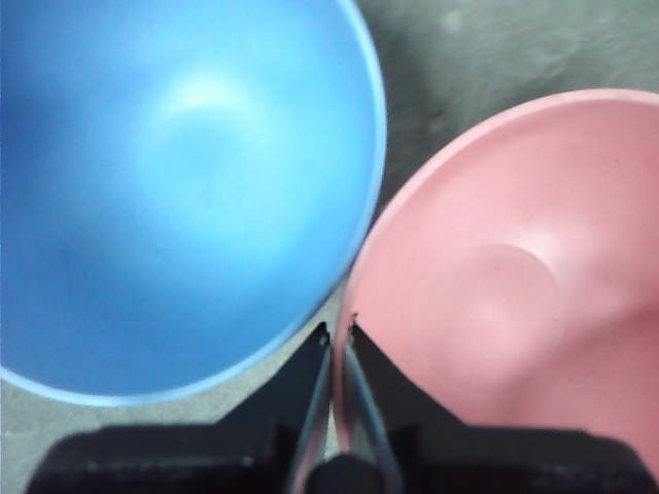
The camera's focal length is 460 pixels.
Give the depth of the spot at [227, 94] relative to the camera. Approximately 0.189 m
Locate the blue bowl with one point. [176, 186]
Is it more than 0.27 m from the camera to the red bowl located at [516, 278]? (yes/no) No
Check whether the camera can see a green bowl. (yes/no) No
